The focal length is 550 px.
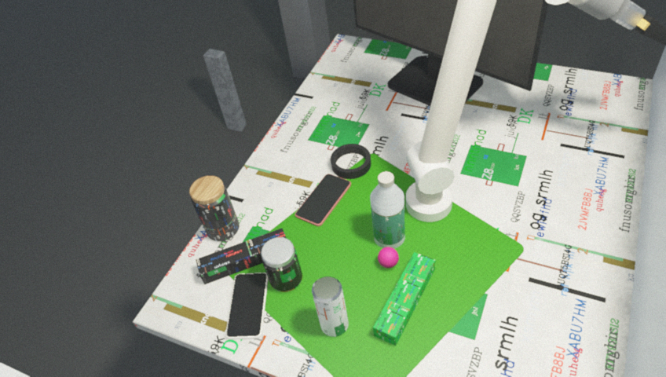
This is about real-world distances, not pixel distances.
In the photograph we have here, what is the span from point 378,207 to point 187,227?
141.6 cm

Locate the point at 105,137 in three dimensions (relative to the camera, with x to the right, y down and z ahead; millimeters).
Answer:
(-1131, -252, 2751)

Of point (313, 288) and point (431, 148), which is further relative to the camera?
point (431, 148)

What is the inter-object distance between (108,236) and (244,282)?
1399 millimetres

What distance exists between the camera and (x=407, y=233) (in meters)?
1.185

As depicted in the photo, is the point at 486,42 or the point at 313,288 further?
the point at 486,42

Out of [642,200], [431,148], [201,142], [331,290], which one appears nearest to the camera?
[331,290]

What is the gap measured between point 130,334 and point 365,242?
1.207 meters

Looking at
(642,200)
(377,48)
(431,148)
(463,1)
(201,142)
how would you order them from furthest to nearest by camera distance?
(201,142) > (377,48) > (642,200) > (431,148) > (463,1)

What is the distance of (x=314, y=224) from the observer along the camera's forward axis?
4.011 ft

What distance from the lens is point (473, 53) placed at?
0.918m

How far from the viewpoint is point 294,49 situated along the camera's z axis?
277.2cm

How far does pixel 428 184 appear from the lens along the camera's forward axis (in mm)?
1116

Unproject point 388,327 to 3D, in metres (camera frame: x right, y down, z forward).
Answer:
(0.101, 0.253, 1.005)

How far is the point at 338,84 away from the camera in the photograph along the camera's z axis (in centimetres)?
156.0

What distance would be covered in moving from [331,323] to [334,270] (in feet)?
0.525

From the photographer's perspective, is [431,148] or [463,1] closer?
[463,1]

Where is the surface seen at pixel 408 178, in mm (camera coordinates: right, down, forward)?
(177, -23, 1291)

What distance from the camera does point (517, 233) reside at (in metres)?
1.155

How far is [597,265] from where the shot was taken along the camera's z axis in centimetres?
108.4

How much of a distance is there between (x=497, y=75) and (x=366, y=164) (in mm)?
390

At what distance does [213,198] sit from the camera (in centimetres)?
112.7

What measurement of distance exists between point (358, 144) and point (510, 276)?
501 millimetres
